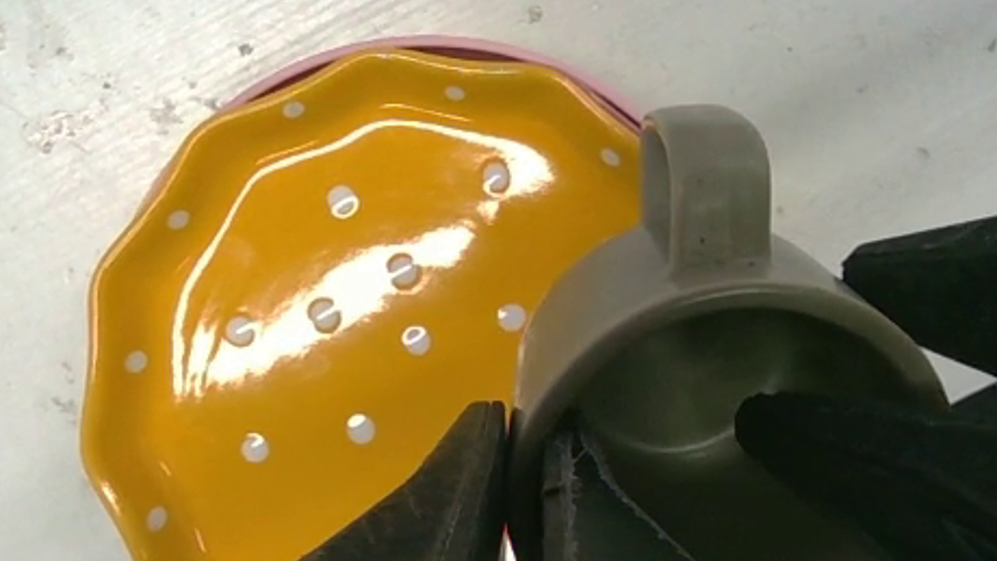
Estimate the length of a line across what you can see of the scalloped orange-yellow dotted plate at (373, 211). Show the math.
Physical size ≈ 17.6 cm
Opposite edges: (87, 471), (579, 87)
Size in pixels = sqrt((579 - 87)^2 + (471 - 87)^2) = 624 px
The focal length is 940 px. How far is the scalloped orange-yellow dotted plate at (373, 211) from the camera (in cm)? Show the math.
Depth = focal length * physical size / size in pixels = 940 * 17.6 / 624 = 26.5 cm
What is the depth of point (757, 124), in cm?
32.7
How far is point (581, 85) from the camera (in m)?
0.262
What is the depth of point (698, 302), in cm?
12.3
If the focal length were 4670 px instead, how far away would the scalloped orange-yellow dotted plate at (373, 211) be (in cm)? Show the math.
Depth = focal length * physical size / size in pixels = 4670 * 17.6 / 624 = 131.7 cm
